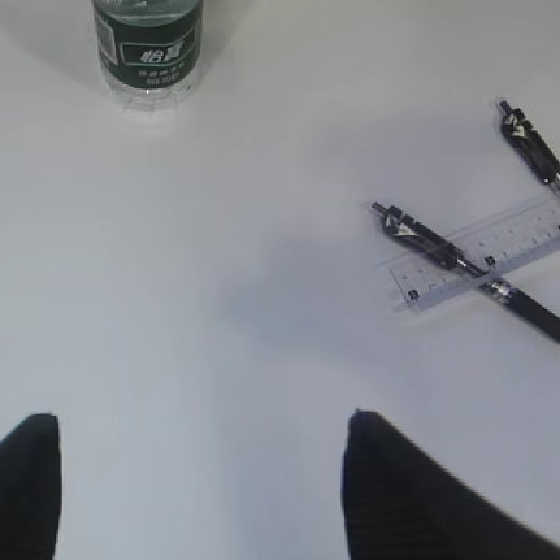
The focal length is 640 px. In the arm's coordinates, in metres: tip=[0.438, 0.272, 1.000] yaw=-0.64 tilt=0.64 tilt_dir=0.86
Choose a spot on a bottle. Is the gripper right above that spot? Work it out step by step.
Bottle: pixel (147, 38)
Going straight down, the gripper lands at: (170, 466)
Gap right in the picture ≈ -0.018 m
Gap up in the picture ≈ 0.208 m
Picture right, in the arm's axes = (cos(yaw), sin(yaw)) = (cos(-0.64), sin(-0.64)) = (0.802, -0.597)
Picture up, in the arm's axes = (-sin(yaw), cos(yaw)) = (0.597, 0.802)
Move = gap right × picture right + gap up × picture up = -0.018 × (0.802, -0.597) + 0.208 × (0.597, 0.802) = (0.110, 0.178) m
New position = tip + move = (0.438, 0.272) + (0.110, 0.178) = (0.548, 0.450) m
Length of the move = √(0.110² + 0.178²) = 0.209 m
Lined up (within 0.02 m)? 0.209 ≥ 0.02, so no
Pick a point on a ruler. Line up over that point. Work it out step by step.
Ruler: pixel (517, 237)
Going straight down, the gripper lands at: (170, 466)
Gap right in the picture ≈ 0.204 m
Gap up in the picture ≈ 0.134 m
Picture right, in the arm's axes = (cos(yaw), sin(yaw)) = (cos(-0.64), sin(-0.64)) = (0.802, -0.597)
Picture up, in the arm's axes = (-sin(yaw), cos(yaw)) = (0.597, 0.802)
Move = gap right × picture right + gap up × picture up = 0.204 × (0.802, -0.597) + 0.134 × (0.597, 0.802) = (0.244, -0.014) m
New position = tip + move = (0.438, 0.272) + (0.244, -0.014) = (0.682, 0.258) m
Length of the move = √(0.244² + (-0.014)²) = 0.244 m
Lined up before moving (within 0.02 m)? 0.244 ≥ 0.02, so no
